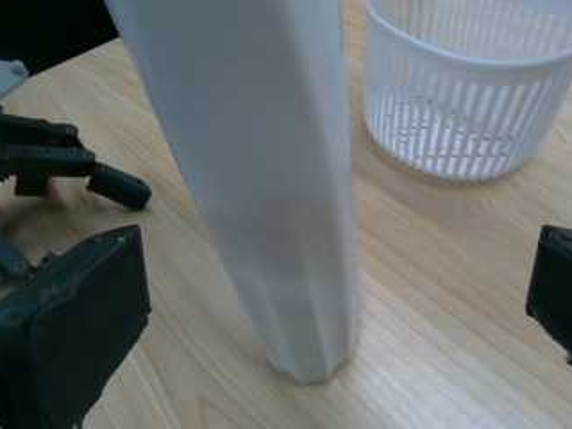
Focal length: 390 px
At what distance from the camera does pixel (544, 379) appear?
Answer: around 17.2 centimetres
In this photo, does pixel (274, 170) lie less than 5 centimetres from the point the shot was taken from?
Answer: no
Camera-to-pixel (277, 326) range?
Answer: around 15.0 centimetres
Compute the depth of pixel (220, 65) in camera coordinates.
Answer: around 7.7 centimetres
